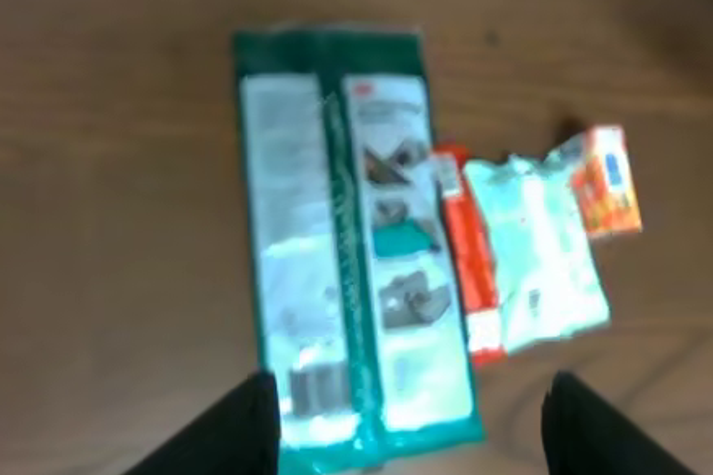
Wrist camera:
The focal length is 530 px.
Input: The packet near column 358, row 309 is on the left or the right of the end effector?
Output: left
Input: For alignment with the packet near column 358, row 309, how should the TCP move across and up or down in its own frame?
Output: left 3.1 cm; down 13.4 cm
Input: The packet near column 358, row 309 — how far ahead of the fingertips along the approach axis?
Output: 20.9 cm
